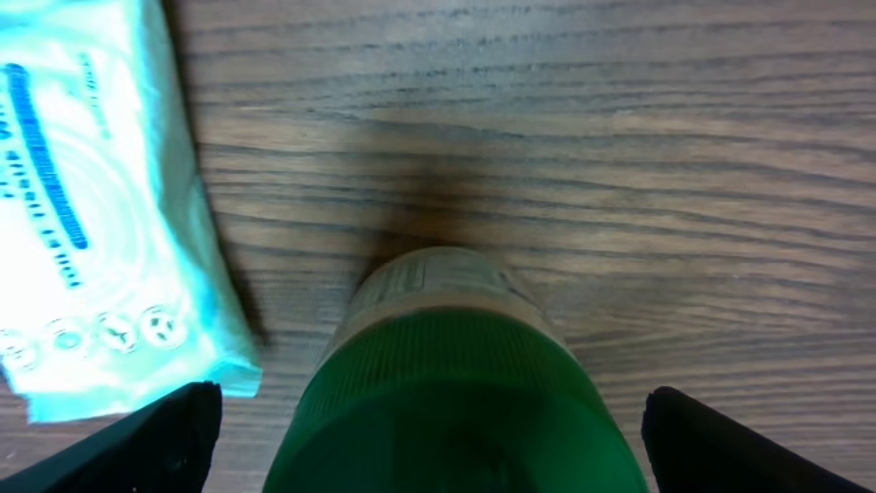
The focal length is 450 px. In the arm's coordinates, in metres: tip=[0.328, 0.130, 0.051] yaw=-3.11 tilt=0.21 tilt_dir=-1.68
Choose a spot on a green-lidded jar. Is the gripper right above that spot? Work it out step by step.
Green-lidded jar: at (452, 404)
Spot straight below the gripper: (429, 309)
Gap right in the picture ~ 0.002 m
Gap up in the picture ~ 0.018 m, after correcting for the viewing angle (in raw pixels, the point is below the landing spot)
Picture right, in the arm's axes = (cos(yaw), sin(yaw)) = (cos(-3.11), sin(-3.11)) = (-1.000, -0.032)
Picture up, in the arm's axes = (-sin(yaw), cos(yaw)) = (0.032, -1.000)
Move = gap right * picture right + gap up * picture up = 0.002 * (-1.000, -0.032) + 0.018 * (0.032, -1.000) = (-0.001, -0.018) m
New position = tip + move = (0.328, 0.130) + (-0.001, -0.018) = (0.327, 0.112) m
Length of the move = sqrt((-0.001)**2 + (-0.018)**2) = 0.018 m
Lined up (within 0.02 m)? 0.018 < 0.02, so yes
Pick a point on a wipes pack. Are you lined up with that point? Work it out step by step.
Wipes pack: at (123, 326)
Spot straight below the gripper: (429, 309)
Gap right in the picture ~ -0.093 m
Gap up in the picture ~ 0.001 m
Picture right, in the arm's axes = (cos(yaw), sin(yaw)) = (cos(-3.11), sin(-3.11)) = (-1.000, -0.032)
Picture up, in the arm's axes = (-sin(yaw), cos(yaw)) = (0.032, -1.000)
Move = gap right * picture right + gap up * picture up = -0.093 * (-1.000, -0.032) + 0.001 * (0.032, -1.000) = (0.093, 0.002) m
New position = tip + move = (0.328, 0.130) + (0.093, 0.002) = (0.421, 0.132) m
Length of the move = sqrt(0.093**2 + 0.002**2) = 0.093 m
Lined up (within 0.02 m)? 0.093 >= 0.02, so no
